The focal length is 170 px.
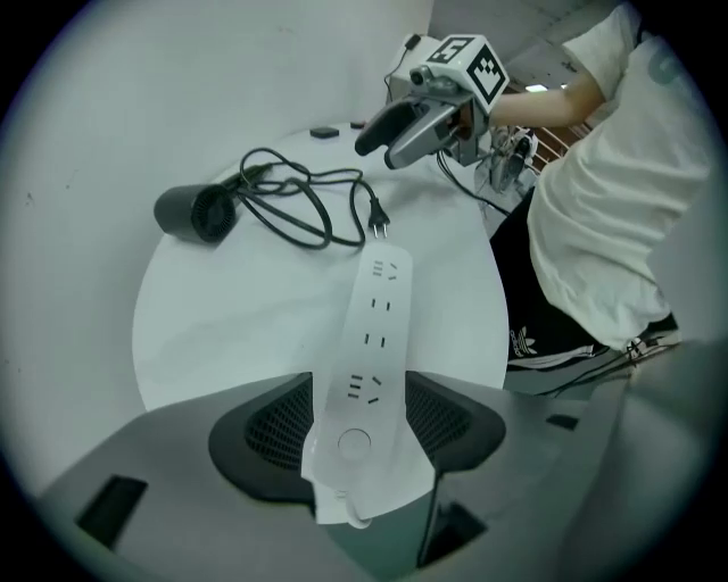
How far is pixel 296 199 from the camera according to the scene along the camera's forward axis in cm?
23.4

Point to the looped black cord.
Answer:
[309, 240]

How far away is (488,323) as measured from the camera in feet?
0.59

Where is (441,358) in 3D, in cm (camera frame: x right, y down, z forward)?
(7.8, 7.0, 15.9)

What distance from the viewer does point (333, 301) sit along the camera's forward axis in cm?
17.2

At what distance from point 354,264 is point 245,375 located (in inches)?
6.35

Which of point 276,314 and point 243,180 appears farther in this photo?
point 243,180

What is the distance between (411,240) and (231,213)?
245 millimetres

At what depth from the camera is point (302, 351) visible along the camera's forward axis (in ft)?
0.49

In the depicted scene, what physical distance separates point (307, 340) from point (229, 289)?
0.11 m

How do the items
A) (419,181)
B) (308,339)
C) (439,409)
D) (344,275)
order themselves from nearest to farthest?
(439,409) < (308,339) < (344,275) < (419,181)

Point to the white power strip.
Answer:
(375, 331)

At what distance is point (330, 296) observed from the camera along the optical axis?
0.573ft

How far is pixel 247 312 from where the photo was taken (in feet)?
0.52

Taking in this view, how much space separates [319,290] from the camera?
17.6 cm

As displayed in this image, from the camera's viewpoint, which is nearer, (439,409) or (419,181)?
(439,409)

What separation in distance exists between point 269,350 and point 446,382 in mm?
150

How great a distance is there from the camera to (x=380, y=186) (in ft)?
0.86

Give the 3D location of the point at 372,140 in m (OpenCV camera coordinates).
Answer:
(0.011, -0.197, 0.183)
